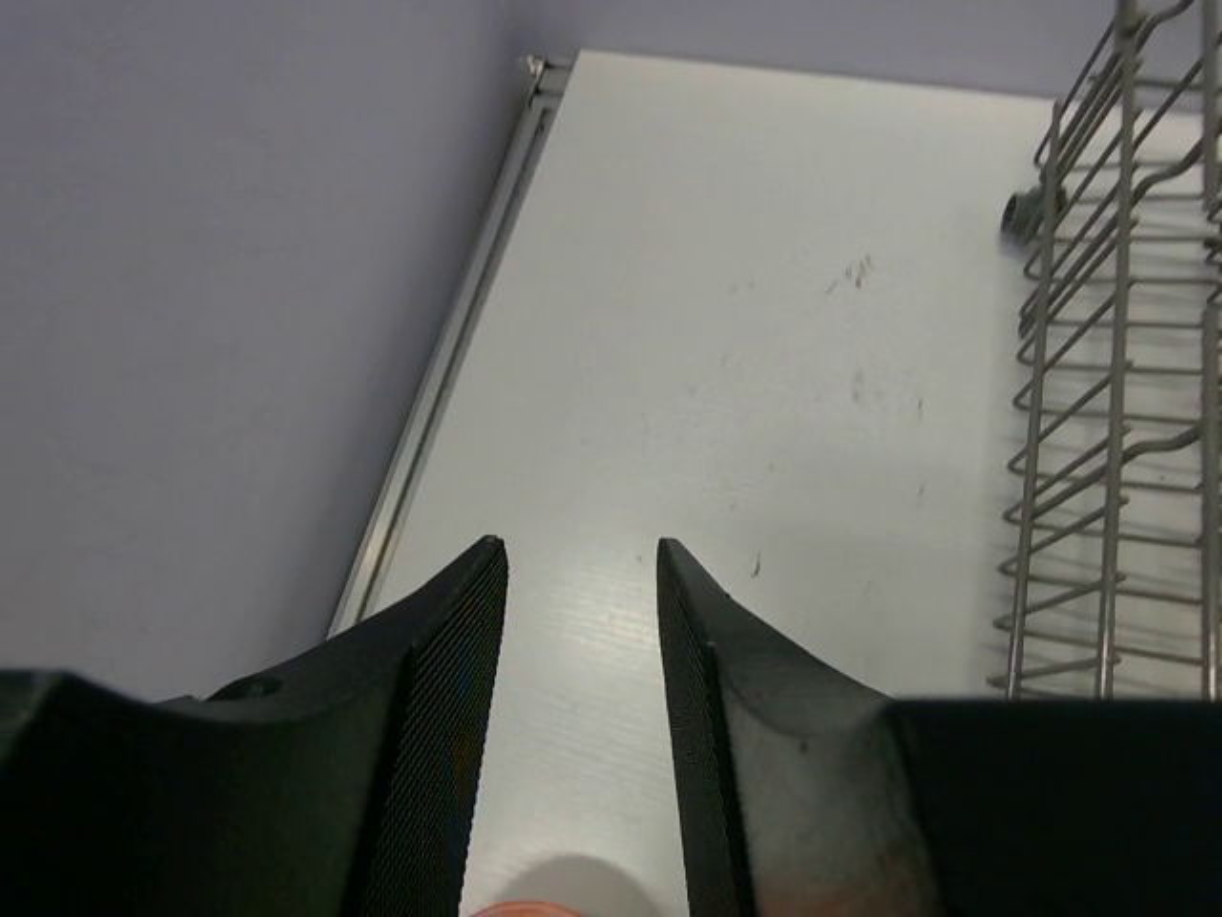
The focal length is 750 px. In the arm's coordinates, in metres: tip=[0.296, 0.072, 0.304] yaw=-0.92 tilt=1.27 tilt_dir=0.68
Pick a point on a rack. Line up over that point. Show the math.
Rack: at (1138, 635)
Where the gripper would land: (651, 695)
Offset right in the image ≈ 0.262 m
Offset up in the image ≈ 0.029 m
Image right, in the arm's axes = (cos(yaw), sin(yaw)) = (cos(-0.92), sin(-0.92)) = (0.606, -0.796)
Image up, in the arm's axes = (-sin(yaw), cos(yaw)) = (0.796, 0.606)
Move = offset right × image right + offset up × image up = 0.262 × (0.606, -0.796) + 0.029 × (0.796, 0.606) = (0.182, -0.191) m
Goal = tip + move = (0.296, 0.072) + (0.182, -0.191) = (0.478, -0.119) m
Length of the move = √(0.182² + (-0.191)²) = 0.264 m
Already lined up (within 0.02 m)? 0.264 ≥ 0.02, so no
